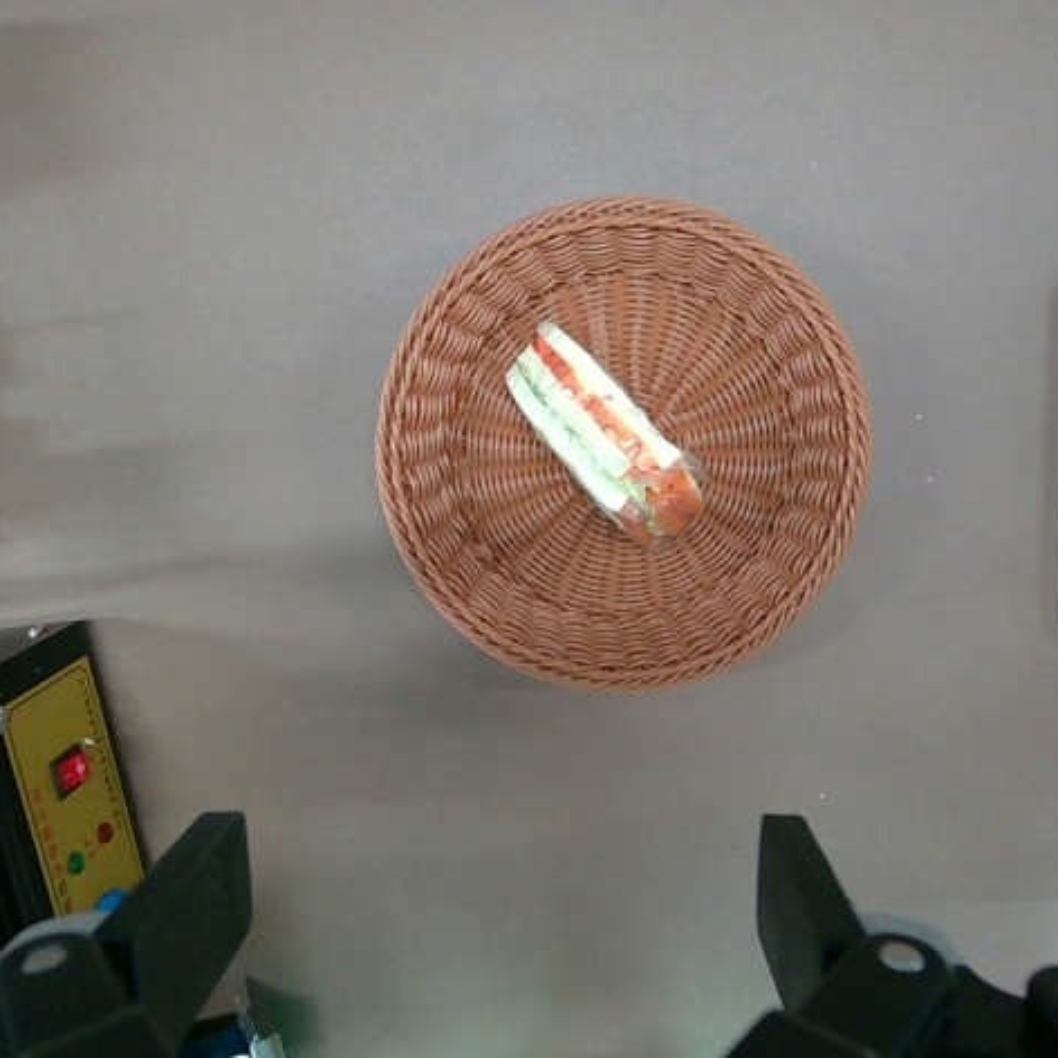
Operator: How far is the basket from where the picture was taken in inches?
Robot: 21.3 inches.
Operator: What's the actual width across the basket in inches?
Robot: 11.3 inches.
